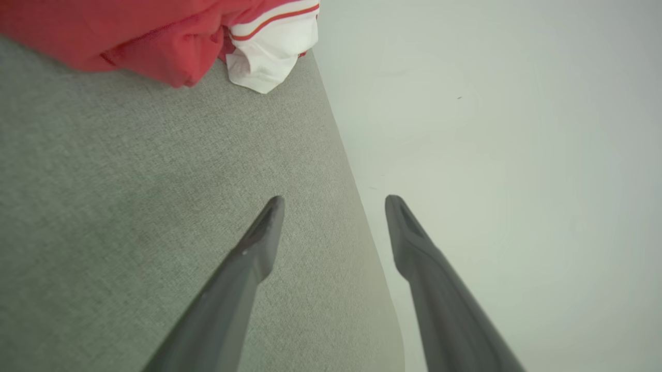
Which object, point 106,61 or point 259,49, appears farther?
point 259,49

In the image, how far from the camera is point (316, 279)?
255 millimetres

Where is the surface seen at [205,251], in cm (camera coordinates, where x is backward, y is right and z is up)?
(-15.1, -7.8, -3.3)

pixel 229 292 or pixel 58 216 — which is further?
pixel 58 216

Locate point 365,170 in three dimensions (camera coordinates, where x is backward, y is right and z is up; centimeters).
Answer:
(-67.9, 8.8, 7.0)

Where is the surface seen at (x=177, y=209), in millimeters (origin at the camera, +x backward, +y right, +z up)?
(-138, -87, -7)

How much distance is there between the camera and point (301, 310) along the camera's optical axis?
0.226 m

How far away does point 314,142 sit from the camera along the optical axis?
0.305 metres

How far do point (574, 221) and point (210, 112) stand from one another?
0.863 meters

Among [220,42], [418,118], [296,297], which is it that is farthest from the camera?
[418,118]

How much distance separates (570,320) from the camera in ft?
2.627

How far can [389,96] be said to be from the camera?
57.9 centimetres

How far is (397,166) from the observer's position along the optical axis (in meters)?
0.659

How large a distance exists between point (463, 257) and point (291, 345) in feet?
2.314

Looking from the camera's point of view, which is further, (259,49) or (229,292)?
(259,49)

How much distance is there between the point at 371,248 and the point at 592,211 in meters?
0.593

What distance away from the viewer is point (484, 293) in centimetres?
81.4

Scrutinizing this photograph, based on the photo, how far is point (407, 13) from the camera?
498 millimetres

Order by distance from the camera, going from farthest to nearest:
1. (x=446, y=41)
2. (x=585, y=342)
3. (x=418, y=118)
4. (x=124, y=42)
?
1. (x=585, y=342)
2. (x=418, y=118)
3. (x=446, y=41)
4. (x=124, y=42)

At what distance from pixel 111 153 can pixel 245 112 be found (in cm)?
10.0

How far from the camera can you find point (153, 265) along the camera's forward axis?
12.5 centimetres

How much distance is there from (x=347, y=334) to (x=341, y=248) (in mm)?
104

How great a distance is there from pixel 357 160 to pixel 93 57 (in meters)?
0.597
